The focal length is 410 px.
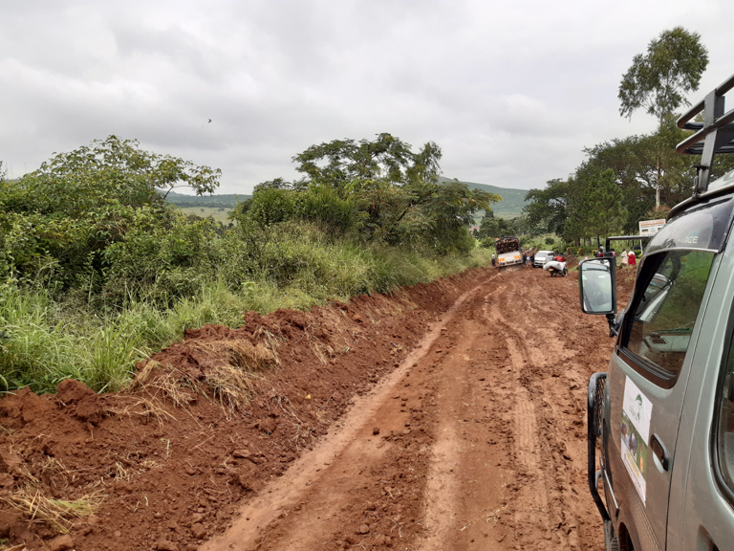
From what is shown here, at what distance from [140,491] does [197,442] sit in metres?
0.74

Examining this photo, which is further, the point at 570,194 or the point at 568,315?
the point at 570,194

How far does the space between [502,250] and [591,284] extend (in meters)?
33.5

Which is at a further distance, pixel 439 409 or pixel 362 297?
pixel 362 297

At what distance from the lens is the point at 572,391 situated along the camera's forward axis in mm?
5137

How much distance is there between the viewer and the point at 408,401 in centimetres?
538

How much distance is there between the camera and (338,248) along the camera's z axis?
10.8 m

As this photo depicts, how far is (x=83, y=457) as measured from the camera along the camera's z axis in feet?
10.5

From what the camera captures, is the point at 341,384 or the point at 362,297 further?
the point at 362,297

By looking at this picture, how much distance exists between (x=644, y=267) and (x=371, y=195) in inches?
476

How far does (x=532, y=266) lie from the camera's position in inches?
1430

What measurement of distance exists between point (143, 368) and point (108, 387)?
373 mm

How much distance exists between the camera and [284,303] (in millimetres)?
7367

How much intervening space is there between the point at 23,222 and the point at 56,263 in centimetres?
70

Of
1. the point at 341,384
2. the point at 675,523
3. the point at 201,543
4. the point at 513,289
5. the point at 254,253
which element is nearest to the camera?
the point at 675,523

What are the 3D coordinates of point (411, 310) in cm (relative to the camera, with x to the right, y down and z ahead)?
(120, 94, 1097)

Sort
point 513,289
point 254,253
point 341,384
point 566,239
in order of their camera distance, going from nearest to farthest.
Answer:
point 341,384, point 254,253, point 513,289, point 566,239

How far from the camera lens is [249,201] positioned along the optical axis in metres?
11.8

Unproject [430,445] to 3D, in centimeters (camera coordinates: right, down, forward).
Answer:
(64, 171, 410)

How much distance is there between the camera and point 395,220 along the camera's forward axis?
47.8 ft

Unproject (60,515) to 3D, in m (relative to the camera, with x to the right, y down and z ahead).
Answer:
(-2.05, 1.60, 2.72)

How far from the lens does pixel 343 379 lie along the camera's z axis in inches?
238

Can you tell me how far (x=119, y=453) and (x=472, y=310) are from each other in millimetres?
10351
